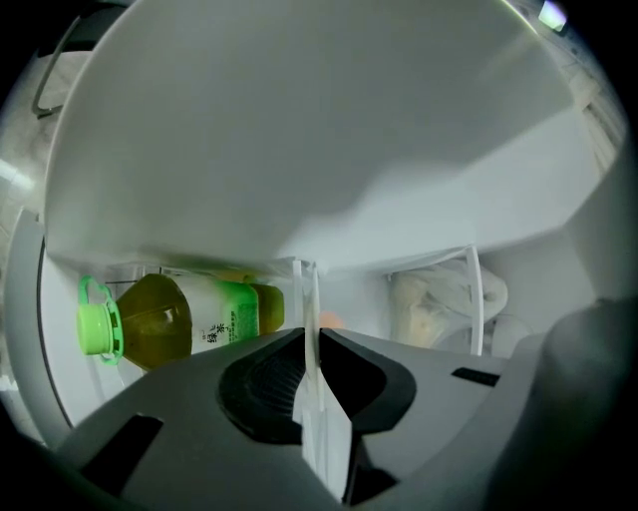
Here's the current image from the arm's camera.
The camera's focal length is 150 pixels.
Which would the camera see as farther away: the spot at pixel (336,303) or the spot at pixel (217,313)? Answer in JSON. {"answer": "spot at pixel (336,303)"}
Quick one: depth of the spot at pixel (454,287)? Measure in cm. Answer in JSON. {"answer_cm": 22.9}
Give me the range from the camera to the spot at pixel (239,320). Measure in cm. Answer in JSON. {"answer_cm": 13.6}
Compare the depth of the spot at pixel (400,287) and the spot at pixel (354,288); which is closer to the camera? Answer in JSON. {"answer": "spot at pixel (400,287)"}
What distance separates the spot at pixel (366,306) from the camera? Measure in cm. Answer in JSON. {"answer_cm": 39.0}
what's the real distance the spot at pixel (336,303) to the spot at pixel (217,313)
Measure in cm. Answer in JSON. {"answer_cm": 32.8}
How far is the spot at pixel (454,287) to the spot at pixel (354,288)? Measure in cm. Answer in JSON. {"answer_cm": 23.8}
